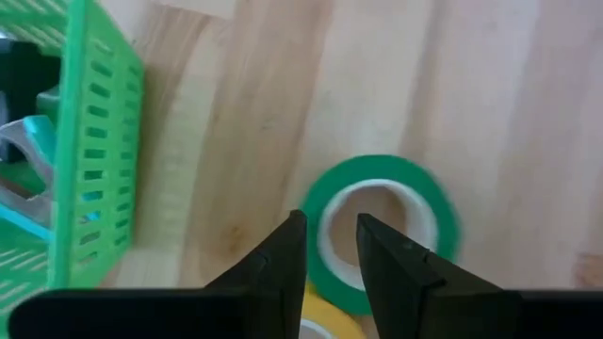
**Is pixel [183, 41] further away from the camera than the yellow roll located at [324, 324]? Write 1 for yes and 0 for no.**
1

